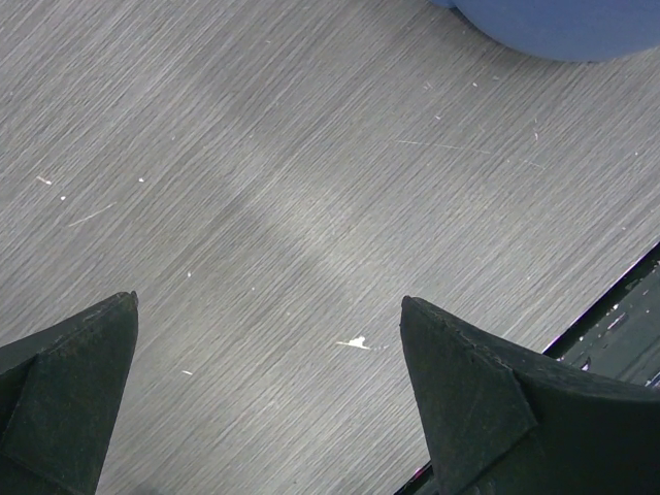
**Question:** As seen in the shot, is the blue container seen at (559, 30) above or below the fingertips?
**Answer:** The blue container seen at (559, 30) appears above the fingertips in the shot.

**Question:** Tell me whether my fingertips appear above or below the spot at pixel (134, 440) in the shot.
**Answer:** In the shot, the fingertips are above the spot at pixel (134, 440).

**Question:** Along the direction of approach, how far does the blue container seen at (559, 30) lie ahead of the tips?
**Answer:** 16.4 centimetres along the approach axis.

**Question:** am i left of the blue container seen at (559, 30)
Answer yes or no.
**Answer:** yes

